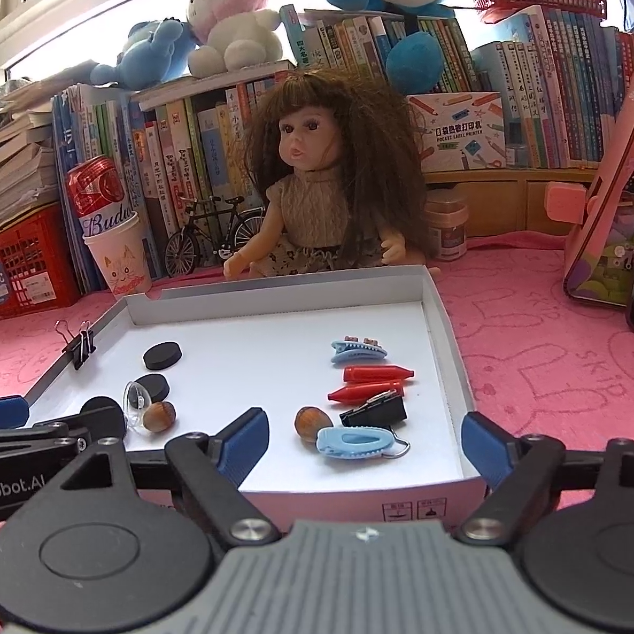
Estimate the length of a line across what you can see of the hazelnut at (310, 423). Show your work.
Real size ≈ 1.9 cm
Endpoints: (298, 436), (322, 411)
Apparent size = sqrt((322 - 298)^2 + (436 - 411)^2) = 35 px
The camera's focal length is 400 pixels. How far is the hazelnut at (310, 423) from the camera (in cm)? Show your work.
Depth = focal length * real size / apparent size = 400 * 1.9 / 35 = 21.7 cm
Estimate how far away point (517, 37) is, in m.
0.399
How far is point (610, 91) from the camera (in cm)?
42.4
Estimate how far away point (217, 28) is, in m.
0.423
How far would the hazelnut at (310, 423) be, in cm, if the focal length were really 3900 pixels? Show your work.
Depth = focal length * real size / apparent size = 3900 * 1.9 / 35 = 211.7 cm
